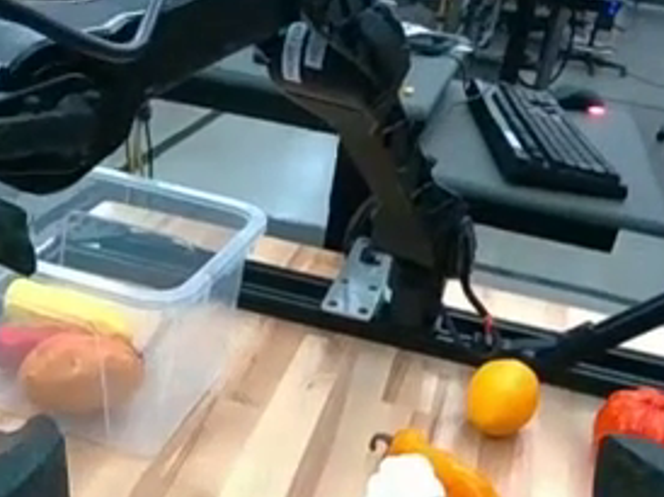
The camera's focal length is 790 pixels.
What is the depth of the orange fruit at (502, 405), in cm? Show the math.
Real size ~ 6.2 cm
Edge pixels: (502, 360), (502, 435)
Apparent size = 435 - 360 = 75 px
Distance from the camera = focal length * real size / apparent size = 790 * 6.2 / 75 = 65.3 cm
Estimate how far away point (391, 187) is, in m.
0.610
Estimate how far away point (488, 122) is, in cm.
118.2
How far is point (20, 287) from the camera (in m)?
0.532
